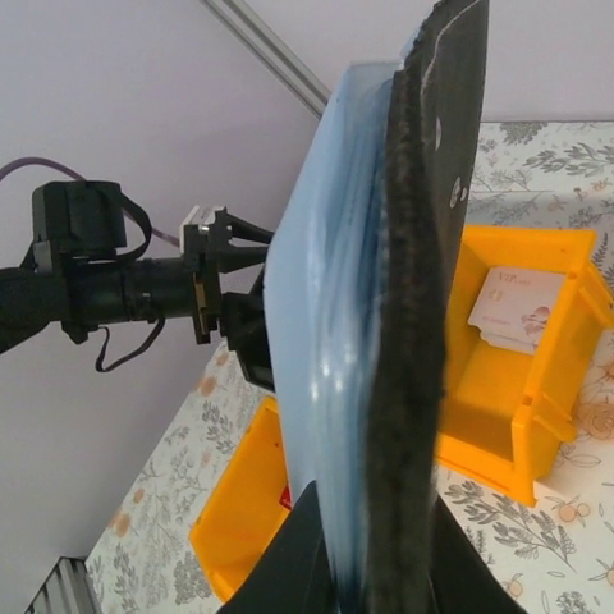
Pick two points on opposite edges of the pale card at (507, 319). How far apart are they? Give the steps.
Actual span ≈ 6.7 cm
Opposite edges: (496, 347), (529, 269)
Apparent span = √((529 − 496)² + (347 − 269)²) = 85 px
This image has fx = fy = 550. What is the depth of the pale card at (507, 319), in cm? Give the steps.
Distance from the camera = focal length × actual span ÷ apparent span = 550 × 6.7 ÷ 85 = 43.4 cm
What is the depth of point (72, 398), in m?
0.697
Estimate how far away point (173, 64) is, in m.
0.665
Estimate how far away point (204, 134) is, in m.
0.709
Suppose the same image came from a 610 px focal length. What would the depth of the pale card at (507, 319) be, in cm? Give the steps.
Distance from the camera = focal length × actual span ÷ apparent span = 610 × 6.7 ÷ 85 = 48.1 cm
